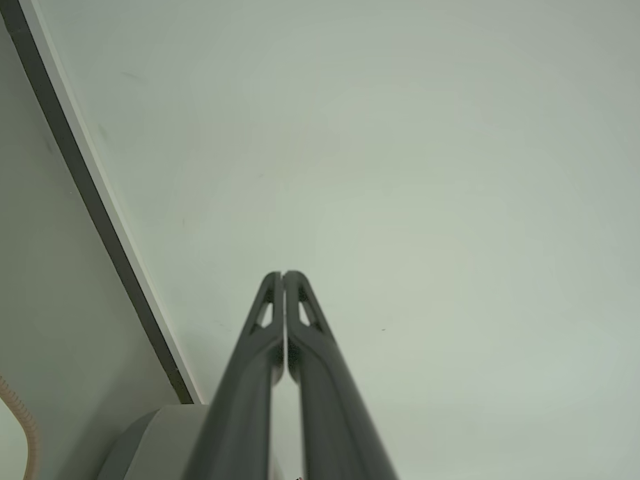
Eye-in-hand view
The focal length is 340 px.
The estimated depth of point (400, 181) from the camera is 64.7 centimetres.
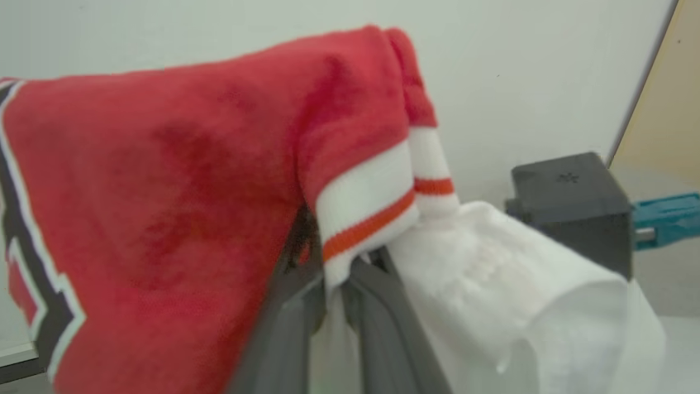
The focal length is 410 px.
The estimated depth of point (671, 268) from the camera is 64.2 centimetres.
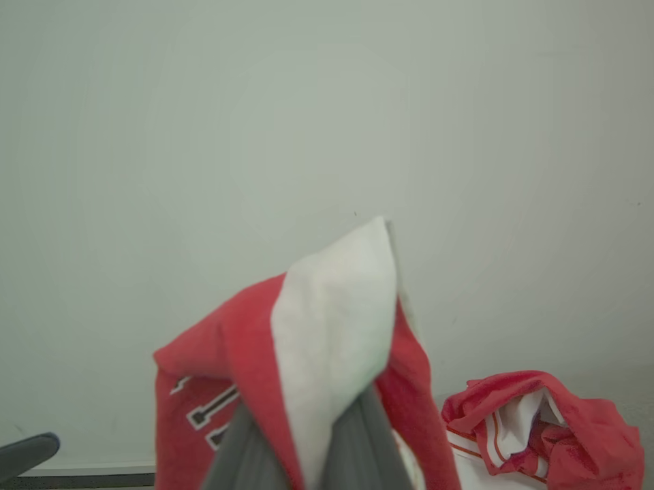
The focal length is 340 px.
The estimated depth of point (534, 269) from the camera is 66.8 centimetres.
